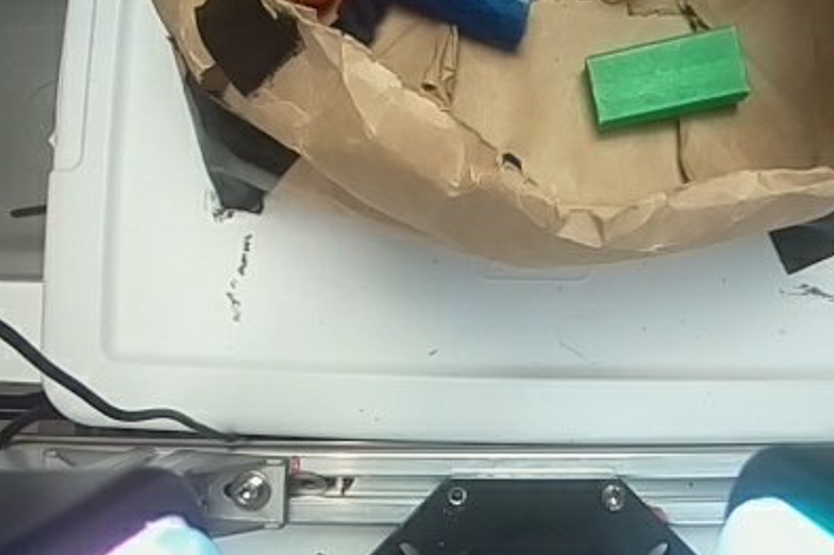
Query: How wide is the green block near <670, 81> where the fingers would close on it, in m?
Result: around 0.031 m
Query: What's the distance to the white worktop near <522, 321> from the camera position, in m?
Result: around 0.281 m
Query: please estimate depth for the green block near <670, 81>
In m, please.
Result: around 0.272 m
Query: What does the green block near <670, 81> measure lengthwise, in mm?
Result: around 61 mm
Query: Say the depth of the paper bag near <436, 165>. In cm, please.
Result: around 16.7 cm
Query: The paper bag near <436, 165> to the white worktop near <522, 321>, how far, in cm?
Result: around 12.7 cm
